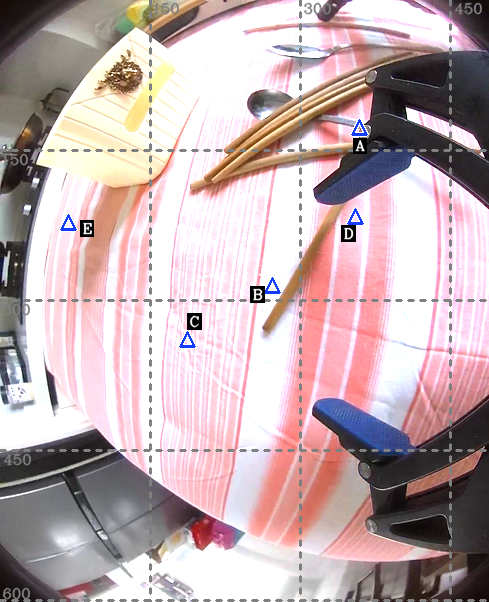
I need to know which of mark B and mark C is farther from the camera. The more distant is mark C.
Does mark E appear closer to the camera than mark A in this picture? no
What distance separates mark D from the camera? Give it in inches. 4.7 inches, roughly.
